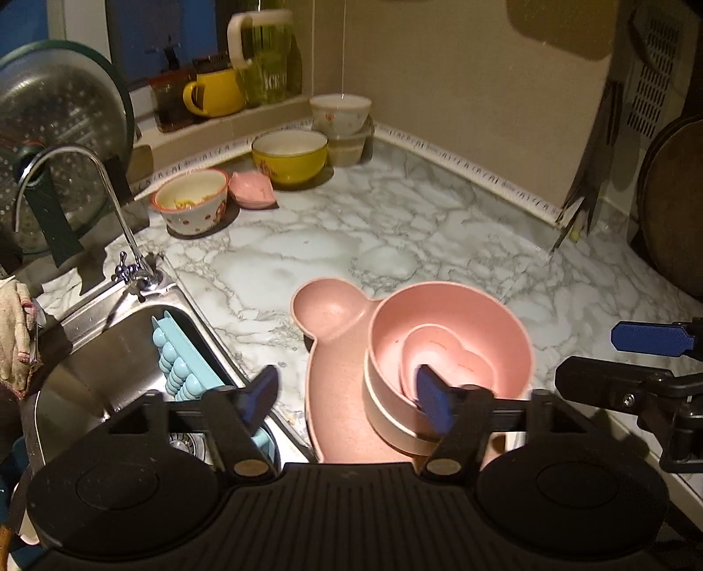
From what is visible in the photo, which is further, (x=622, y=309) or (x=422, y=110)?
(x=422, y=110)

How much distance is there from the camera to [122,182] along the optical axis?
368 millimetres

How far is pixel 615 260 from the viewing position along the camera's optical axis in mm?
449

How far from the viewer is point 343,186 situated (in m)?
0.54

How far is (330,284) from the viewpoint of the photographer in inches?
12.08

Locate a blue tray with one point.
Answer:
(180,365)

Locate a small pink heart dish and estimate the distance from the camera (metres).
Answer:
(457,356), 0.235 metres

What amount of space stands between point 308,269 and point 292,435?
0.650 feet

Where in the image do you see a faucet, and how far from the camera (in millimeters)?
(121, 219), 317 millimeters

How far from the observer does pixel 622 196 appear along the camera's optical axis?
18.34 inches

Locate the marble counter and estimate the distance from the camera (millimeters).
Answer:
[396, 246], 432 millimeters

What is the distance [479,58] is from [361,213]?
0.998 ft

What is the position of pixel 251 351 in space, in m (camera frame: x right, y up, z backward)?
(-0.097, -0.058, -0.316)

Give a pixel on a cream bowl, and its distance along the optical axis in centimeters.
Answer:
(387, 417), 19.5 centimeters

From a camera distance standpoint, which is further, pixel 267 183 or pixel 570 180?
pixel 267 183

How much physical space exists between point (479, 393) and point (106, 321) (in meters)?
0.45

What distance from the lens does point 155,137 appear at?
0.43 meters

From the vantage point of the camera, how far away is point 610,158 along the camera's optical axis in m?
0.42

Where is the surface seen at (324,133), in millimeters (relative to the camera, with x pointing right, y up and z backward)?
(-41, 281, -532)

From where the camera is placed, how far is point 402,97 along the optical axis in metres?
0.50

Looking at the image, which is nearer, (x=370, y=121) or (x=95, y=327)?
(x=95, y=327)

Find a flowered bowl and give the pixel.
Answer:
[191, 200]

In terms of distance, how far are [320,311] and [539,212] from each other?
0.36 metres
